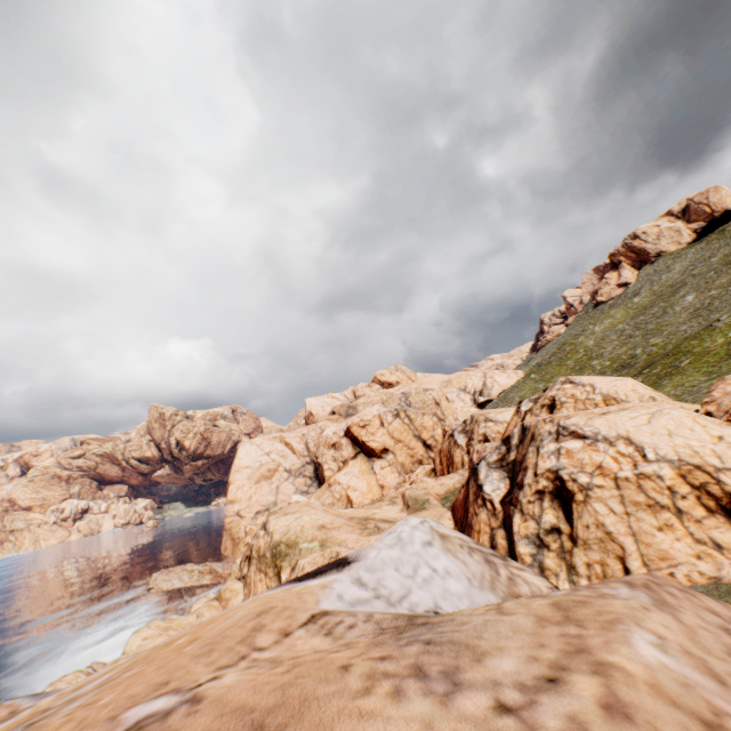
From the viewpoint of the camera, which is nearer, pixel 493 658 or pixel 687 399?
pixel 493 658

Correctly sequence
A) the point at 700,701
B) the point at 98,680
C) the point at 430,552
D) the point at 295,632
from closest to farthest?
the point at 700,701, the point at 295,632, the point at 98,680, the point at 430,552

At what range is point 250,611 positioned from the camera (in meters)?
4.59

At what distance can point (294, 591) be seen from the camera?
16.6 feet

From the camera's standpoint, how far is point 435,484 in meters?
40.1

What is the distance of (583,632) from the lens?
8.75ft

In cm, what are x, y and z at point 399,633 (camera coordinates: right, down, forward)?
(30, 237, 323)

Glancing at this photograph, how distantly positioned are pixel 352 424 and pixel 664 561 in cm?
5866

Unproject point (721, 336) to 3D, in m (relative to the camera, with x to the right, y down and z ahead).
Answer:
(39.12, -3.20, 40.19)

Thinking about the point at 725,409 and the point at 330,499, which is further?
the point at 330,499

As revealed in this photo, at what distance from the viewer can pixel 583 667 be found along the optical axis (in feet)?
7.36

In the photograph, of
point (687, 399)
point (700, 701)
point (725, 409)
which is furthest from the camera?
point (687, 399)

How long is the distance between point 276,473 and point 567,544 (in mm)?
67403

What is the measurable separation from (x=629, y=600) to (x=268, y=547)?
3027 cm

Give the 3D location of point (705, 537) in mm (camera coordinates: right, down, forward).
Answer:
(10793, 5460, 11609)

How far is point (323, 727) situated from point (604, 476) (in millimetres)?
15145

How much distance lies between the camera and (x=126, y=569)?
6581cm

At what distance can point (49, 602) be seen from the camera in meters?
53.2

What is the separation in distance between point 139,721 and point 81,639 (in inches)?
1995

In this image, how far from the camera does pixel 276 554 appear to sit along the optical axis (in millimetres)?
28016

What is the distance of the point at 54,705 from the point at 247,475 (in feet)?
243

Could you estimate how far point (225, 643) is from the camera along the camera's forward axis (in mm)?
3662

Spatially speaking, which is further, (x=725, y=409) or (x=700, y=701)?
(x=725, y=409)
